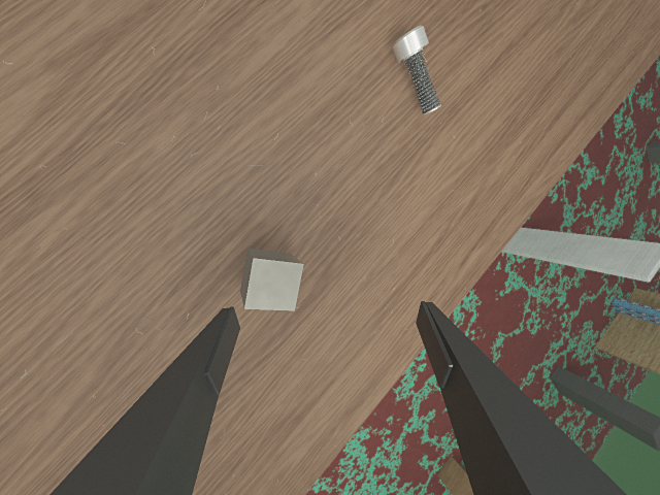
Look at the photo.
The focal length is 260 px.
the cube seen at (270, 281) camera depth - 17.0 cm
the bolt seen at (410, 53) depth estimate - 19.2 cm
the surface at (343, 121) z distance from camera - 20.3 cm
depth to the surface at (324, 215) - 21.2 cm
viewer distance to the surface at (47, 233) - 14.9 cm
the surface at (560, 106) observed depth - 29.8 cm
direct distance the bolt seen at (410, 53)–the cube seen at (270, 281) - 19.1 cm
